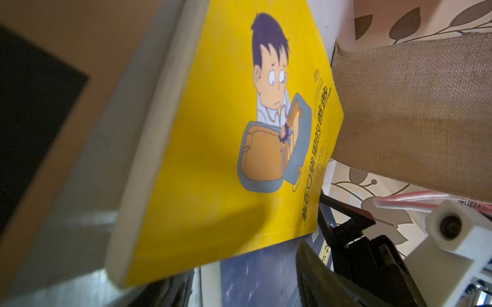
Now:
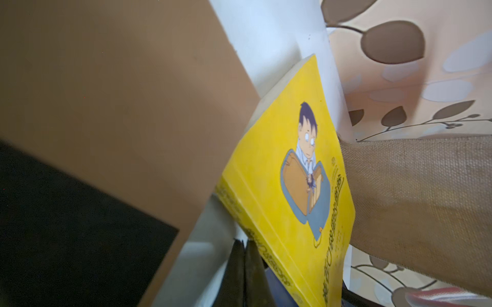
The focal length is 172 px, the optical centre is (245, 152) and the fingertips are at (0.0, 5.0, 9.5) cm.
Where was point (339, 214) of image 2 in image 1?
[322, 131]
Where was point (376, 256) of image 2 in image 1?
[356, 167]
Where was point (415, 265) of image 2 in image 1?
[390, 173]
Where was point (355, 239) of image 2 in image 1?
[339, 154]
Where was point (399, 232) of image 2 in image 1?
[382, 145]
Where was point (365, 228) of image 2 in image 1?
[350, 144]
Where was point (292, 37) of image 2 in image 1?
out of view
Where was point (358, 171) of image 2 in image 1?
[353, 86]
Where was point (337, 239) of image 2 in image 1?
[319, 156]
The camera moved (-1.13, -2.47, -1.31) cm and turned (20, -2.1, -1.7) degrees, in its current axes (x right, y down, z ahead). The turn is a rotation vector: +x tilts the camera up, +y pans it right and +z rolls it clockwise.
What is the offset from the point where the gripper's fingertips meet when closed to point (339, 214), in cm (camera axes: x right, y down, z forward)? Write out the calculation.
In image 1: (322, 131)
Lens distortion: small, but non-square pixels can throw off triangulation
Estimated depth ≈ 19.1 cm
Right of the camera ≈ 10.5 cm
Down from the camera ≈ 6.5 cm
From the fingertips = (right, down, depth) - fingertips = (10.5, 6.5, 19.1) - (0.0, 5.0, 9.5) = (10.5, 1.5, 9.6) cm
Between the fingers? no
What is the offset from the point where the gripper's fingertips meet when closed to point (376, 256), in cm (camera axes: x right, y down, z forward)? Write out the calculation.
In image 1: (356, 167)
Lens distortion: small, but non-square pixels can throw off triangulation
Estimated depth ≈ 23.9 cm
Right of the camera ≈ 18.4 cm
Down from the camera ≈ 13.6 cm
From the fingertips = (right, down, depth) - fingertips = (18.4, 13.6, 23.9) - (0.0, 5.0, 9.5) = (18.4, 8.6, 14.4) cm
Between the fingers? no
